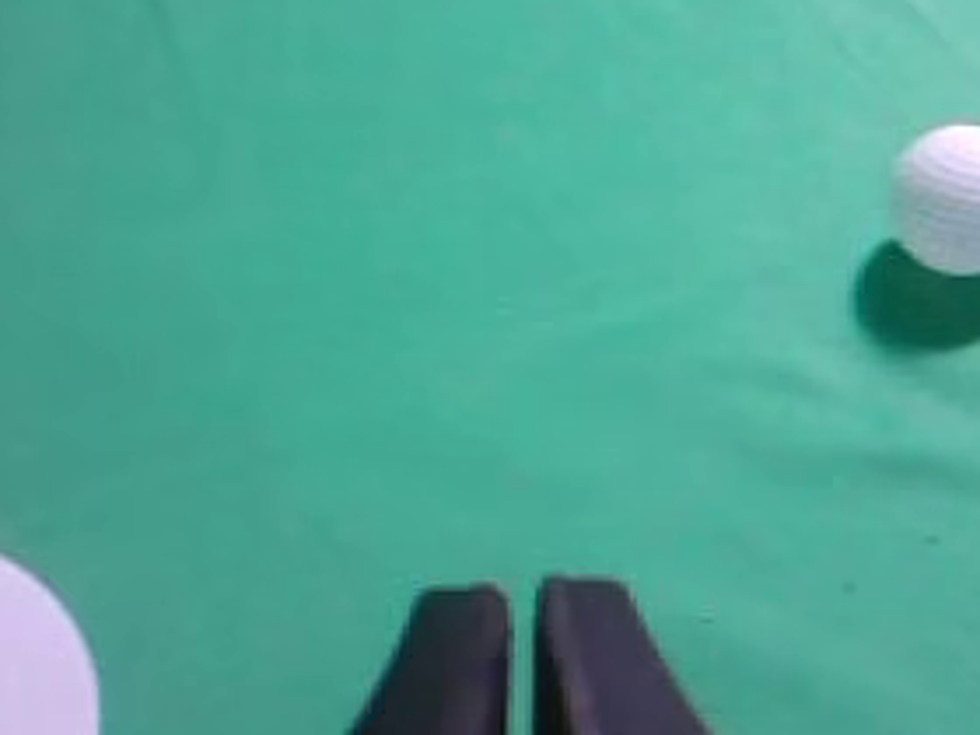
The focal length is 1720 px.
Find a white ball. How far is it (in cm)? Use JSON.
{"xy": [967, 183], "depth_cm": 44.5}
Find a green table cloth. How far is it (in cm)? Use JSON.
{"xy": [274, 180], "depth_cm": 52.1}
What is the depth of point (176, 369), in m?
0.471
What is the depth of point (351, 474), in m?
0.441
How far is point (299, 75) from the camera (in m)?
0.553
